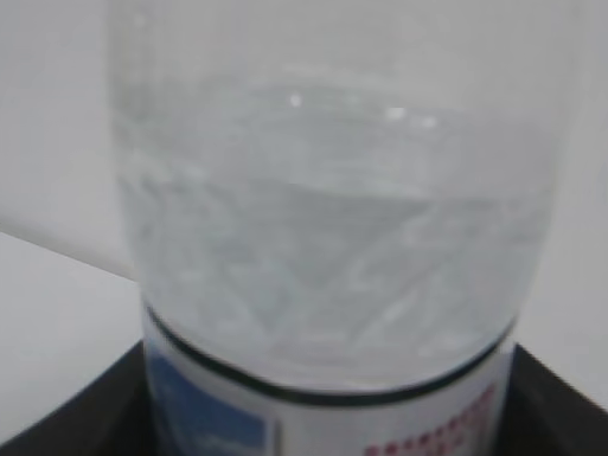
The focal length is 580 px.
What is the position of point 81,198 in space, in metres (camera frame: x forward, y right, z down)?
(0.550, -0.206, -0.028)

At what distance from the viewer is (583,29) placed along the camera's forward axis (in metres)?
0.328

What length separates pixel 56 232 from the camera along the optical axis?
0.581 metres

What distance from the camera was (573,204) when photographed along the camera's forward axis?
0.363 m

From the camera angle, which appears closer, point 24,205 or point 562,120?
point 562,120

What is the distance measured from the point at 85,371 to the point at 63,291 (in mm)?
121

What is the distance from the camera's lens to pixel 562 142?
33.7cm

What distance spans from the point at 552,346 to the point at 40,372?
1.190 ft

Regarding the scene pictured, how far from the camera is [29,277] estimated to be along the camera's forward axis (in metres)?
0.547

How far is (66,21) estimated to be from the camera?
479mm

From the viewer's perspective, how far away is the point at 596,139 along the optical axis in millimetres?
345

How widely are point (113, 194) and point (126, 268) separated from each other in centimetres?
7.2

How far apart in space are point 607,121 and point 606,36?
49 millimetres

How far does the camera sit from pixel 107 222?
54.6 centimetres

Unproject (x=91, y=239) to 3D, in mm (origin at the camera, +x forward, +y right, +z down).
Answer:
(563, -201, 11)

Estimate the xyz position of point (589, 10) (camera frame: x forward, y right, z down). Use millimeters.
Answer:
(322, 161, -123)

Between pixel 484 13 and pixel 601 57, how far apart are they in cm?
7.4

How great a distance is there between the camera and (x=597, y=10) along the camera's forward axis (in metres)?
0.321

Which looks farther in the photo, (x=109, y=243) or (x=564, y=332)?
(x=109, y=243)

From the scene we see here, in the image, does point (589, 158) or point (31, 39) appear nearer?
point (589, 158)

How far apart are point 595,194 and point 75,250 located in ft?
1.515
